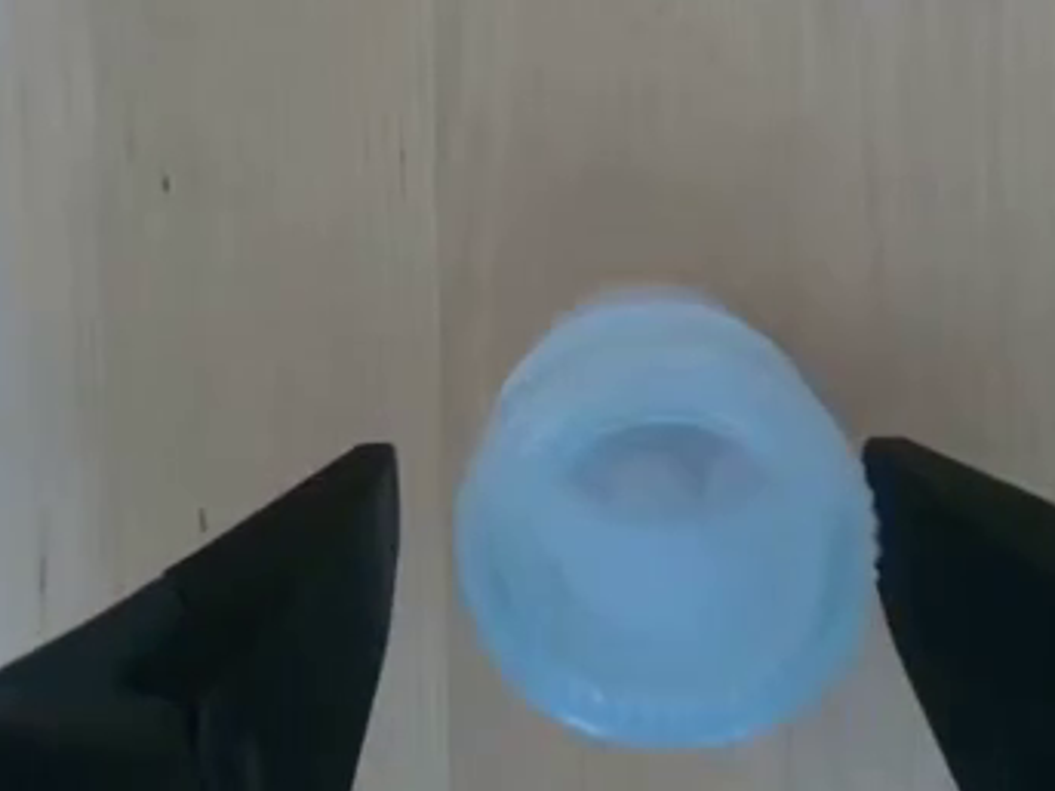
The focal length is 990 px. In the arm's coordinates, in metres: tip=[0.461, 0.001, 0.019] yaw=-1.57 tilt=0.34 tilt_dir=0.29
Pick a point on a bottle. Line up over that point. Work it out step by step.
Bottle: pixel (718, 626)
Where the gripper would land: (650, 482)
Gap right in the picture ≈ 0.006 m
Gap up in the picture ≈ -0.011 m
Picture right, in the arm's axes = (cos(yaw), sin(yaw)) = (cos(-1.57), sin(-1.57)) = (0.001, -1.000)
Picture up, in the arm's axes = (-sin(yaw), cos(yaw)) = (1.000, 0.001)
Move = gap right * picture right + gap up * picture up = 0.006 * (0.001, -1.000) + (-0.011) * (1.000, 0.001) = (-0.011, -0.006) m
Goal = tip + move = (0.461, 0.001) + (-0.011, -0.006) = (0.450, -0.005) m
Length of the move = sqrt((-0.011)^2 + (-0.006)^2) = 0.013 m
Lined up before moving (within 0.02 m)? 0.013 < 0.02, so yes
